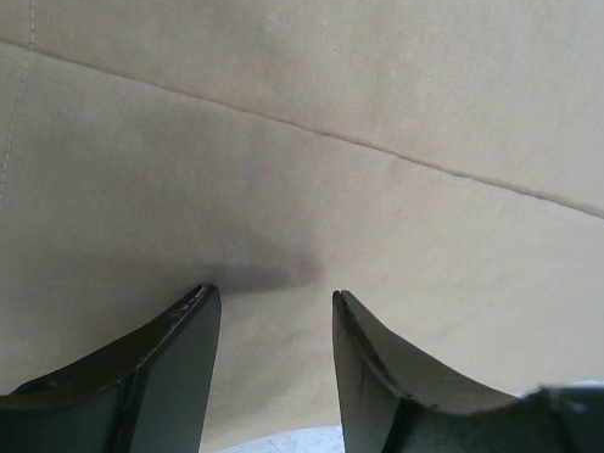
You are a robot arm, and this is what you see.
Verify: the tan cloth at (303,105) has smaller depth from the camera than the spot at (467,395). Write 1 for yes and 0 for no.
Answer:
0
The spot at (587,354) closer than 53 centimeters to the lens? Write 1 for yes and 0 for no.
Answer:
1
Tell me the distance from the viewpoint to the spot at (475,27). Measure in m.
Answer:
0.153 meters or so.
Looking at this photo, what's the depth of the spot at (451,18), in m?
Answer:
About 0.147 meters.
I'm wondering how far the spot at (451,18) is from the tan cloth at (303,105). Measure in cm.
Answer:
I'd say 5.4 centimeters.
